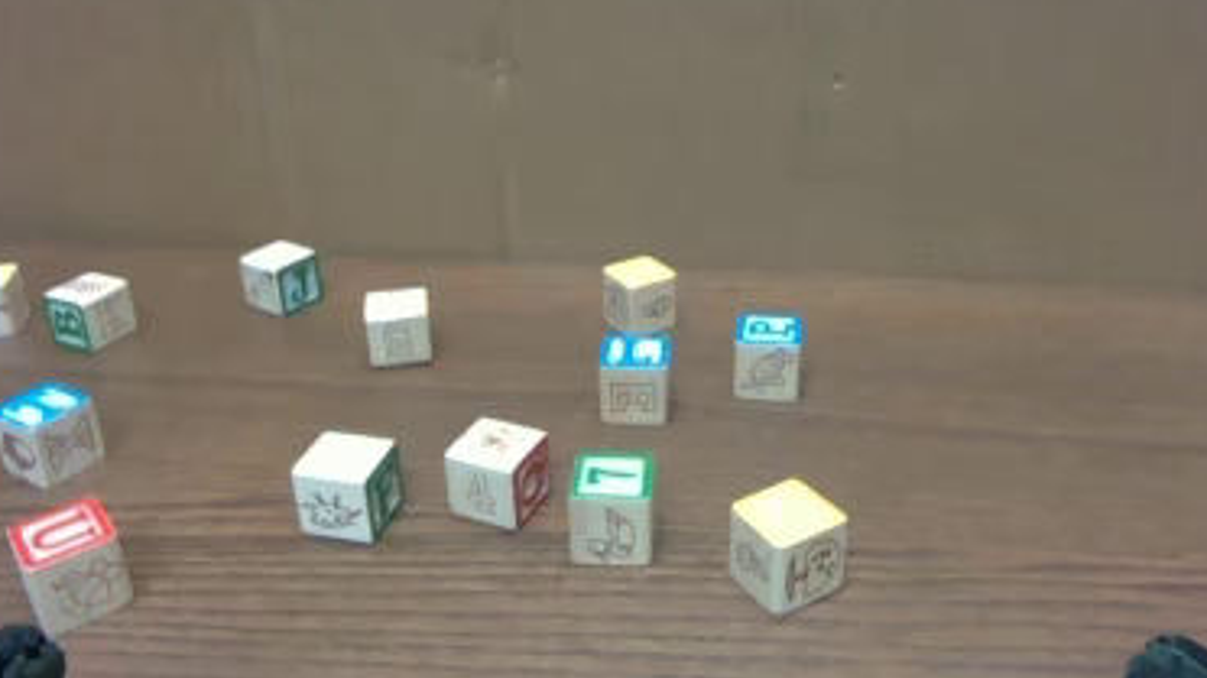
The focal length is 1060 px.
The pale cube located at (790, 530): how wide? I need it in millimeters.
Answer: 39 mm
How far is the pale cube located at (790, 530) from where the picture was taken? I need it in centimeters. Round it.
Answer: 36 cm
